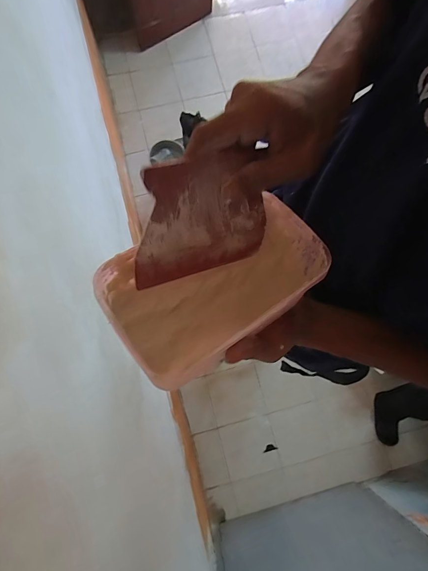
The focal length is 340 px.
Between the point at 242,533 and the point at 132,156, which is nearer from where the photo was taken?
the point at 242,533

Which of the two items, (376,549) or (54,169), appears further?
(54,169)

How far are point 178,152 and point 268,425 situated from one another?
154.0 cm

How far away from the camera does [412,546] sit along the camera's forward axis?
1.248 m

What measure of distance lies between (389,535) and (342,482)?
43.7 centimetres

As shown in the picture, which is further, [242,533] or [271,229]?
[242,533]

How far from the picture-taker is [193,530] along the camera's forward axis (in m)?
1.485

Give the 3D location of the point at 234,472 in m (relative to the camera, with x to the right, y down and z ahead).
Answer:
(0.109, 1.001, 1.790)

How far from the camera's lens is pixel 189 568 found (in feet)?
4.370

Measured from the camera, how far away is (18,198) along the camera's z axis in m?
1.446

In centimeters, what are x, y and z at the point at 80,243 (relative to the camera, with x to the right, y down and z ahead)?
(-72.7, -23.0, 182.9)

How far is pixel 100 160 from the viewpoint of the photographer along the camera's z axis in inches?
65.15

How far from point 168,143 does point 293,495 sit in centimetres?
191.6

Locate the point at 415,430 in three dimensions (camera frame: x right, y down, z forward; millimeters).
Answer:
(1105, 797, 1844)

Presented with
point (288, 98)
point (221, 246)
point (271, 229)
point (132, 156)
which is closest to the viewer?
point (288, 98)

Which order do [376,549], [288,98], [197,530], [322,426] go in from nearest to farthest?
[288,98]
[376,549]
[197,530]
[322,426]

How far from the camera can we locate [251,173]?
238mm

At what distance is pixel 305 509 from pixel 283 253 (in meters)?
1.772

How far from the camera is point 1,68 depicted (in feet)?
3.573

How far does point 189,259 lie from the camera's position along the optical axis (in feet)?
0.933

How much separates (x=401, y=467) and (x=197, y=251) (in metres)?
2.086

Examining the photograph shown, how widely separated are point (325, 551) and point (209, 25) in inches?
122.56

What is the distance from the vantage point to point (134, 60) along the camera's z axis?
7.560ft
